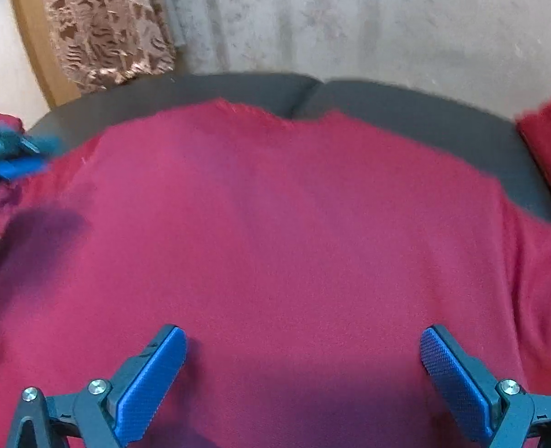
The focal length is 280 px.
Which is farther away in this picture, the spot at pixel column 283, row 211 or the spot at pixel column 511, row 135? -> the spot at pixel column 511, row 135
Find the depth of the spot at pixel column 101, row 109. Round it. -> about 0.42 m
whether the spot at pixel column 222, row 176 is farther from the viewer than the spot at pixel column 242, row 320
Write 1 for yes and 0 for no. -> 1
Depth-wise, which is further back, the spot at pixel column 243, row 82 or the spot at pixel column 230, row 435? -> the spot at pixel column 243, row 82
